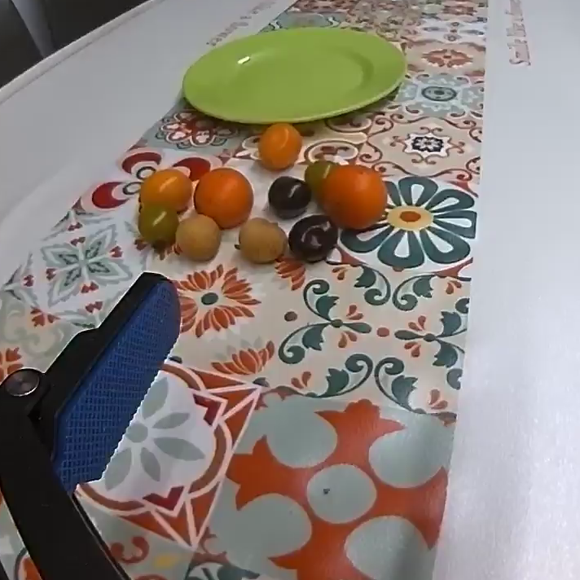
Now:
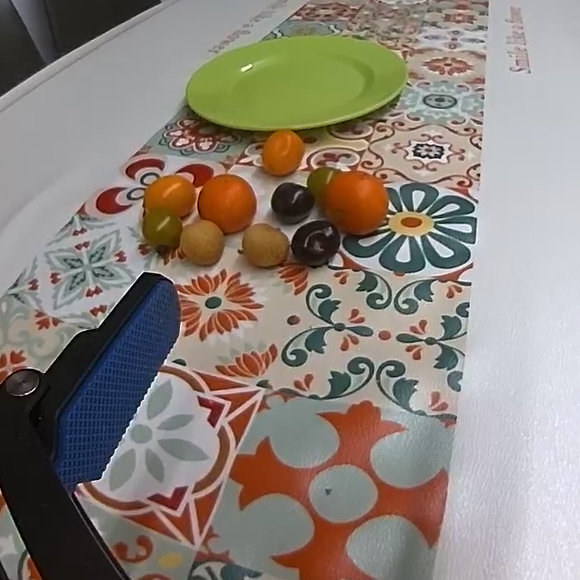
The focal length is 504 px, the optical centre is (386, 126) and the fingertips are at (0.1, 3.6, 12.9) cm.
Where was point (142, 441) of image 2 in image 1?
[138, 439]
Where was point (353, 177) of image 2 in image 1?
[352, 171]
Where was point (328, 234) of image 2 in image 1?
[326, 228]
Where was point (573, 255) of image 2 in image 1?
[575, 251]
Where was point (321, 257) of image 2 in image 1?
[318, 252]
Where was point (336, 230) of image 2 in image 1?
[334, 225]
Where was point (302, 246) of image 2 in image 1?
[299, 241]
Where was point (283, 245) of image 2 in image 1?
[280, 240]
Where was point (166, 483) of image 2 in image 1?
[163, 482]
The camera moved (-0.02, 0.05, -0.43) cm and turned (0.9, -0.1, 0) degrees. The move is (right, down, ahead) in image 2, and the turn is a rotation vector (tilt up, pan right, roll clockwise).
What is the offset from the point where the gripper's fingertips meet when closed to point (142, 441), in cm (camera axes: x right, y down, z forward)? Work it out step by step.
In image 1: (138, 439)
Lens distortion: too large to triangulate
Depth ≈ 18.1 cm
Right of the camera ≈ -11.5 cm
Down from the camera ≈ 14.7 cm
Offset = (right, down, depth) - fingertips = (-11.5, 14.7, 18.1) - (0.1, 3.6, 12.9) = (-11.6, 11.1, 5.2) cm
Is that point where the fingertips would close? no
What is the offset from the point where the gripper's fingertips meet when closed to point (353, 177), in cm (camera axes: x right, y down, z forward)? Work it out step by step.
In image 1: (352, 171)
Lens distortion: small
Without the rotation = (352, 171) rotated by (-0.9, 0.1, 0) degrees = (353, 179)
Shift in y = 179 - 177 = 2 px, too small to triangulate
Depth ≈ 30.8 cm
Right of the camera = (x - centre x) × depth / focal length = (353 - 386) × 30.8 / 504 = -2.0 cm
Down from the camera = (y - centre y) × depth / focal length = (177 - 126) × 30.8 / 504 = 3.1 cm
Offset = (right, down, depth) - fingertips = (-2.0, 3.1, 30.8) - (0.1, 3.6, 12.9) = (-2.1, -0.5, 17.9) cm
Is that point where the fingertips would close? no
